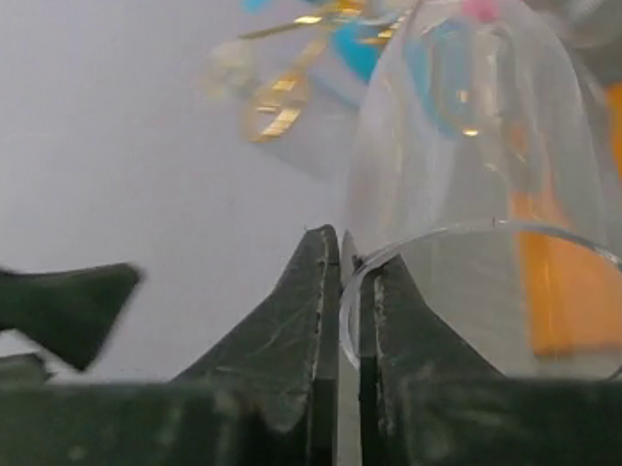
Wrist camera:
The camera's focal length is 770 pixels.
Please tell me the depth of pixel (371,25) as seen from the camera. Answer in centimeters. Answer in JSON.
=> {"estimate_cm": 51.4}
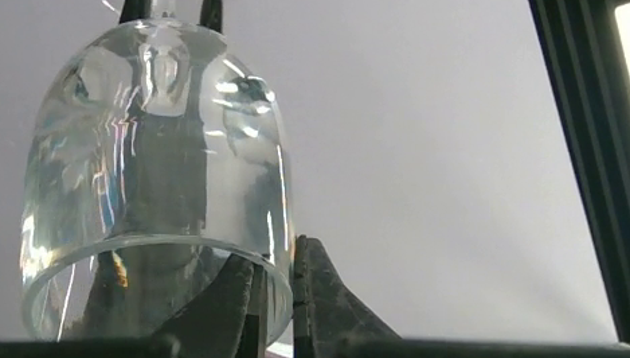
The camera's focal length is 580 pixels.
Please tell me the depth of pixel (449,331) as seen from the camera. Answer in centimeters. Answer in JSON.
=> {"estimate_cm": 90.4}
